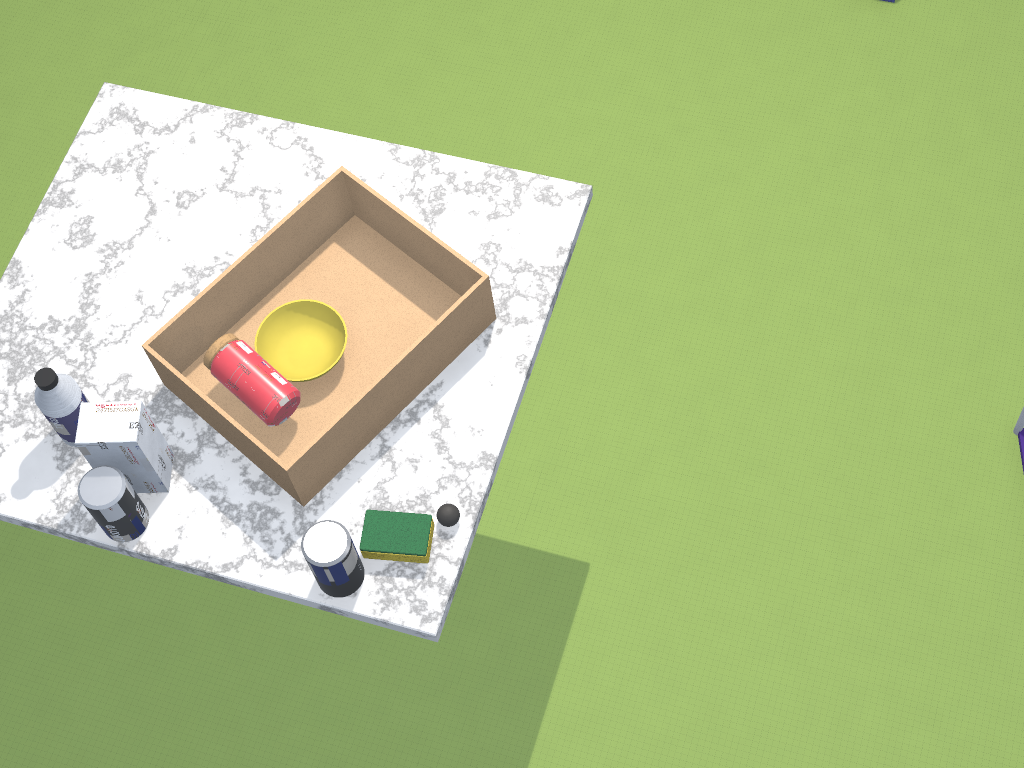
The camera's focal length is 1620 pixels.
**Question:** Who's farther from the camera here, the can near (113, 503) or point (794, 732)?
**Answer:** Seen from the camera, of the can near (113, 503) and point (794, 732) the further one is point (794, 732).

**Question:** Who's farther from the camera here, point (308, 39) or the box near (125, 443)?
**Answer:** Seen from the camera, of point (308, 39) and the box near (125, 443) the further one is point (308, 39).

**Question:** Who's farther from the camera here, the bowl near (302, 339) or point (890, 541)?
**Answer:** Seen from the camera, of the bowl near (302, 339) and point (890, 541) the further one is point (890, 541).

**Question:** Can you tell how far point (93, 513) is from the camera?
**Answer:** The camera is separated from point (93, 513) by 2.19 m.

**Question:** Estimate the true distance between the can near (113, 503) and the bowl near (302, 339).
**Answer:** As the crow flies, the can near (113, 503) to the bowl near (302, 339) is 0.39 m.

